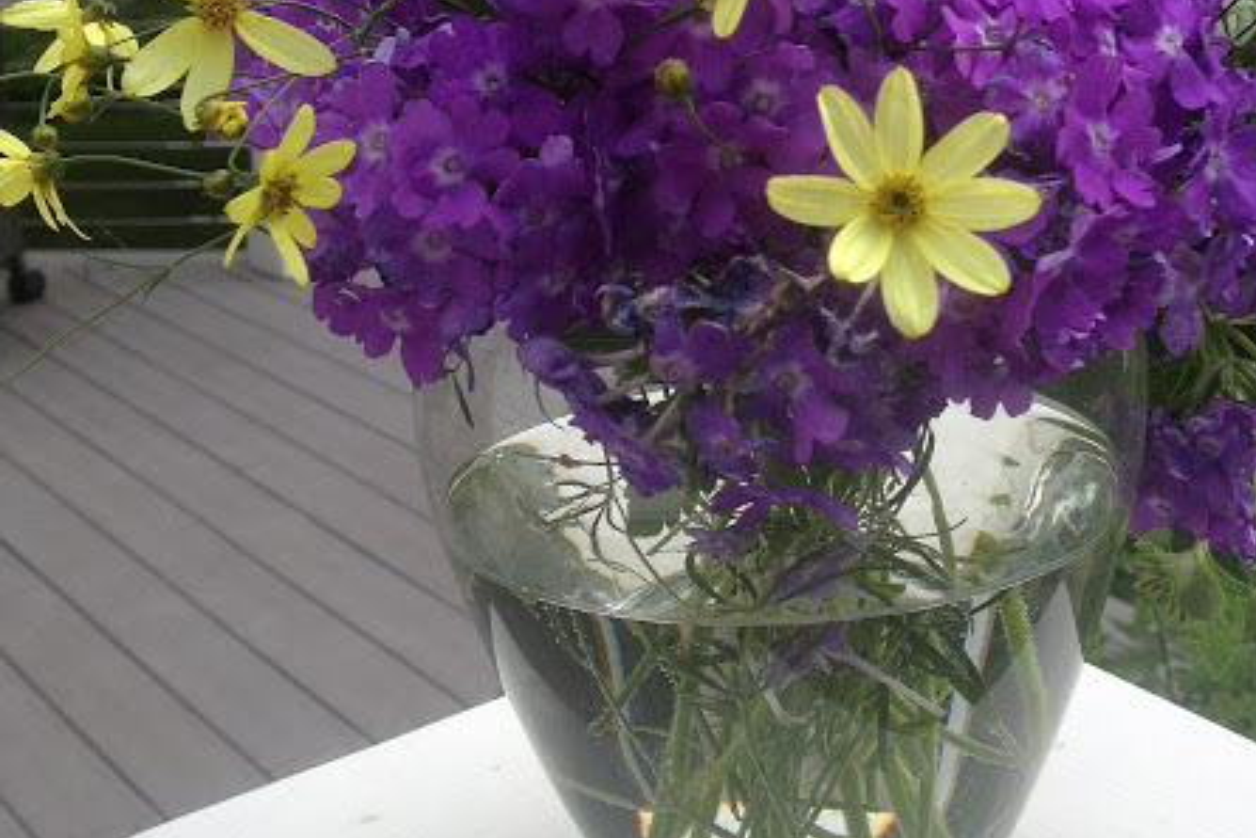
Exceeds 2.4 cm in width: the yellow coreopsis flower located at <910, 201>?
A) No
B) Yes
B
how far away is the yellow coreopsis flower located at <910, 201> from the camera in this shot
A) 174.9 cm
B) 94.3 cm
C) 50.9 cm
C
